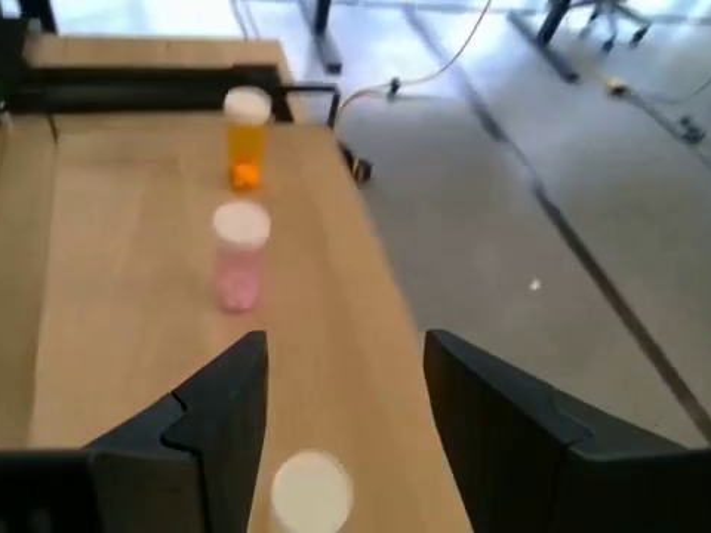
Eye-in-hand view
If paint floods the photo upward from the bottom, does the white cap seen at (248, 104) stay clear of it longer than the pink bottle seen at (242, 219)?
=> yes
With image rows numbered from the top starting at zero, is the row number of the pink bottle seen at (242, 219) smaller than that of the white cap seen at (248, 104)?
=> no
